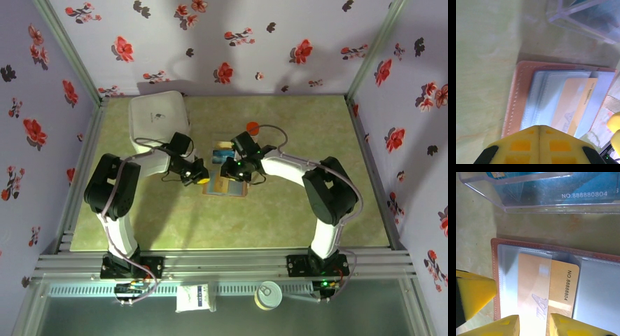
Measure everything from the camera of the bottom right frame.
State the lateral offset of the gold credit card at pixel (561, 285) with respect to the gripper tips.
21 mm right.
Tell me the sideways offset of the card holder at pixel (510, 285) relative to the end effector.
23 mm left.
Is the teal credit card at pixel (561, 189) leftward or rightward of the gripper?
Right.
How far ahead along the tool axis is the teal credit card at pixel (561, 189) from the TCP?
36 mm.
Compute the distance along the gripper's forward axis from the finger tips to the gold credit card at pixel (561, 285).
27 mm.
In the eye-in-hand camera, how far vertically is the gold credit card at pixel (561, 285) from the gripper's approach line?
8 mm up.
